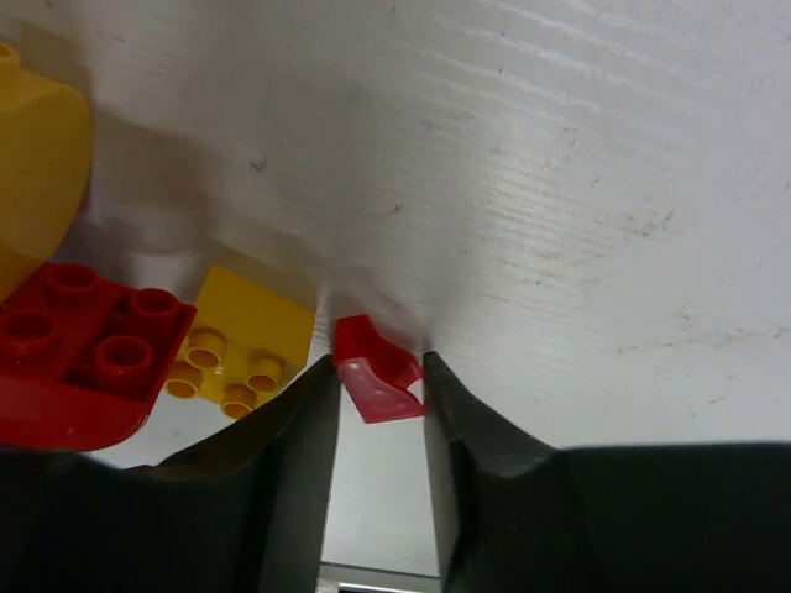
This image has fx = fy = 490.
how far left or right do the fingers have to go to be in line with the red four-stud brick at pixel (80,358) 5 centimetres left
how far left or right do the fingers have to go to be in line with the yellow brick at pixel (244,340) 3 centimetres left
How much space is there between your fingertips and the tiny red brick at pixel (377,368)? 1 centimetre
